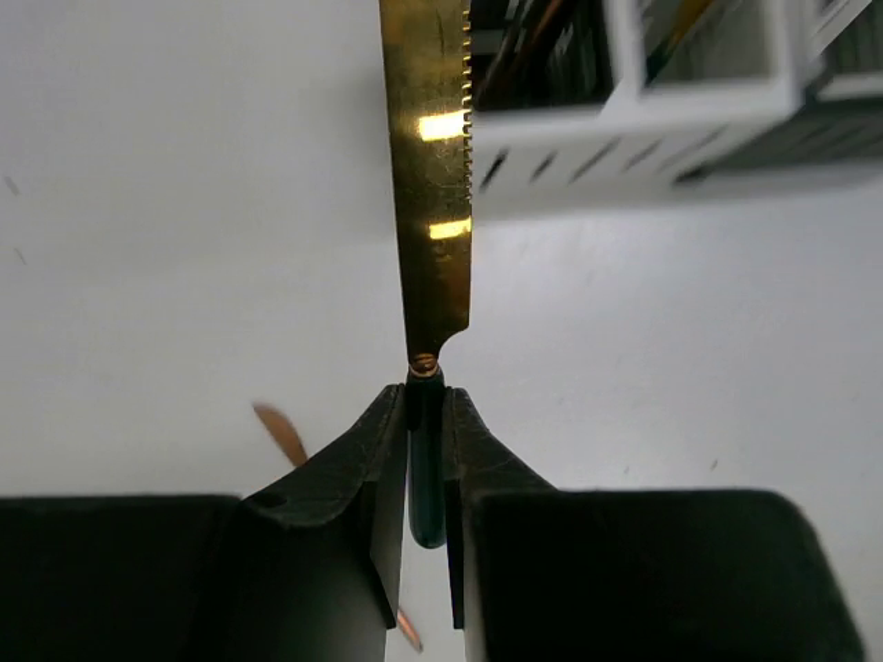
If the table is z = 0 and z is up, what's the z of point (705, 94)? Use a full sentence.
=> Point (705, 94) is 12.9 cm above the table.
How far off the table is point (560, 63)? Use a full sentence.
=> Relative to the table, the height of point (560, 63) is 8.8 cm.
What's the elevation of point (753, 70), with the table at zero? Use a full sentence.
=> Measured up from the table, point (753, 70) is at 11.1 cm.
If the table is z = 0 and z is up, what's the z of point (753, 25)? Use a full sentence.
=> Point (753, 25) is 11.5 cm above the table.
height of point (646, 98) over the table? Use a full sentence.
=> Relative to the table, the height of point (646, 98) is 12.9 cm.
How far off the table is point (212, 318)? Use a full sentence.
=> Point (212, 318) is 0.0 cm above the table.
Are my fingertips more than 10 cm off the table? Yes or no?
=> Yes
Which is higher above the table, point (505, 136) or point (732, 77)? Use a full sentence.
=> Of point (505, 136) and point (732, 77), point (505, 136) is higher.
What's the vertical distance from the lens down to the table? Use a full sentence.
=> The lens's height over the table is 38.9 cm.
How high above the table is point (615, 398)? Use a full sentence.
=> Relative to the table, the height of point (615, 398) is 0.0 cm.
